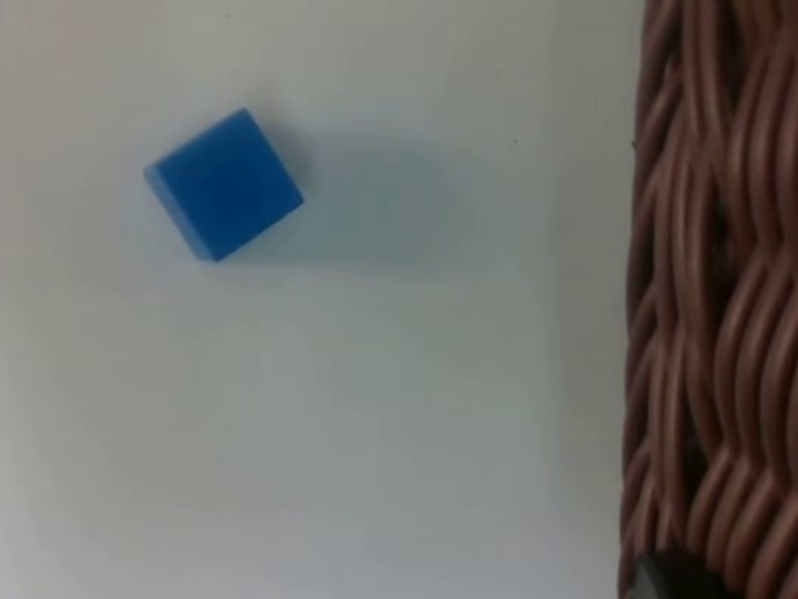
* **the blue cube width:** 3 cm.
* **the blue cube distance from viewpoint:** 24 cm.
